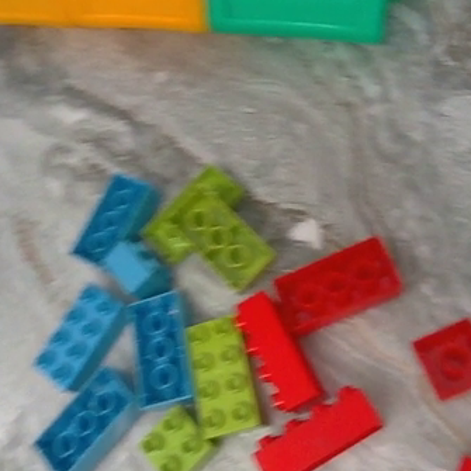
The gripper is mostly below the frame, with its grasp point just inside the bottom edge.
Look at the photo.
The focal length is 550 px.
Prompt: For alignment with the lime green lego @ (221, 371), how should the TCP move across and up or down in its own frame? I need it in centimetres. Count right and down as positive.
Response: (-1, 12)

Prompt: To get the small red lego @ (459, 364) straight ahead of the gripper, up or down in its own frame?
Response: down

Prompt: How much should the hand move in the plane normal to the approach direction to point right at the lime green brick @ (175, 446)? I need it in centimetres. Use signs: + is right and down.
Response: (-4, 15)

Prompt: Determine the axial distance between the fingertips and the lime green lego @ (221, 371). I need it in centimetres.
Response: 18

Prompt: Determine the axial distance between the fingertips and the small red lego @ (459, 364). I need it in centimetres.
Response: 15

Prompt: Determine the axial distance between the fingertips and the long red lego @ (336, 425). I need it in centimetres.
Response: 13

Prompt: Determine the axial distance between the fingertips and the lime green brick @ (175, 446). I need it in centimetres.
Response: 16

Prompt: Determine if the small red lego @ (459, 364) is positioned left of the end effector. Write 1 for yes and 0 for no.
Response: 0

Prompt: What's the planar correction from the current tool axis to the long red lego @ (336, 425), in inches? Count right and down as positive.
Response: (2, 5)

